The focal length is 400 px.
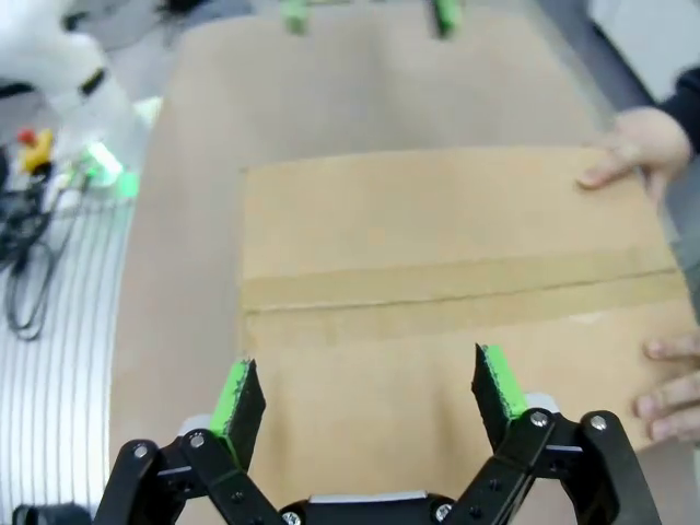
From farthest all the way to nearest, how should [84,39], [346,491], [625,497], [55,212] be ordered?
[55,212]
[84,39]
[346,491]
[625,497]

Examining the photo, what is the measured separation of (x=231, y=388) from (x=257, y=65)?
1.678ft

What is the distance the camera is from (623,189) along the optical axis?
0.927 ft

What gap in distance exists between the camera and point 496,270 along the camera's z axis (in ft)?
0.838

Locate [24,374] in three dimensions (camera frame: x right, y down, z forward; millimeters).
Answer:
(-525, 168, 470)

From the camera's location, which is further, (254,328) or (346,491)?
(254,328)

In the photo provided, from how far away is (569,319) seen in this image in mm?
239

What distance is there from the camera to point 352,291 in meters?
0.251

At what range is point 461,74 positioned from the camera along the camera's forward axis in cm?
48.6

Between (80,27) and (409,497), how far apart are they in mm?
3390

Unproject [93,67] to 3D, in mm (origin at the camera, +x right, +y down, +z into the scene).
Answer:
(-360, -284, 423)

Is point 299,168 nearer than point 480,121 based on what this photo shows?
Yes

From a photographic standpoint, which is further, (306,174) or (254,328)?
(306,174)

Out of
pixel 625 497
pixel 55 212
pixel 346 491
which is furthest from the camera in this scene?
pixel 55 212

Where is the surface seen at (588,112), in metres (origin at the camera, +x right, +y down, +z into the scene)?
(0.338, -0.224, 0.463)

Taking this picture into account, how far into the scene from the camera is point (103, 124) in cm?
49.8

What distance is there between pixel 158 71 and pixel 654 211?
2.140 metres

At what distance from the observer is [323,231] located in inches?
10.61

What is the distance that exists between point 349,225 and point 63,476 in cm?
55.0

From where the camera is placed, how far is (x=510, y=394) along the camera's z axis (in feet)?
0.344

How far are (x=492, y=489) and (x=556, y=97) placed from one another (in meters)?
0.556

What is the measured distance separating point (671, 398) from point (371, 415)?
0.201 metres

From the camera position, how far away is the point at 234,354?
341mm
